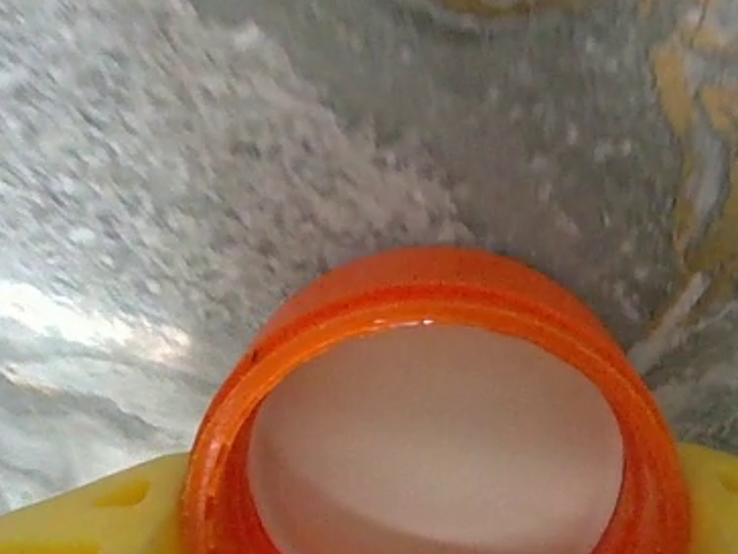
- please estimate depth for the orange cap
(Unit: cm) Roughly is fine. Don't use digits.
- nine centimetres
